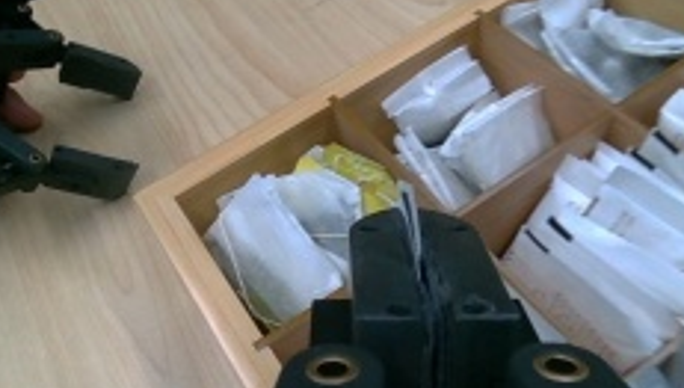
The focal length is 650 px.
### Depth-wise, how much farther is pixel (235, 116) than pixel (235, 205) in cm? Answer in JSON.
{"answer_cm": 13.1}

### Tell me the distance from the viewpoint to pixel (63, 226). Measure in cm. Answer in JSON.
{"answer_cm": 32.5}

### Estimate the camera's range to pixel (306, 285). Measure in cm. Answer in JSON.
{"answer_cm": 20.5}

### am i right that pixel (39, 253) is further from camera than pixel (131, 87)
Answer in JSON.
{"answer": false}

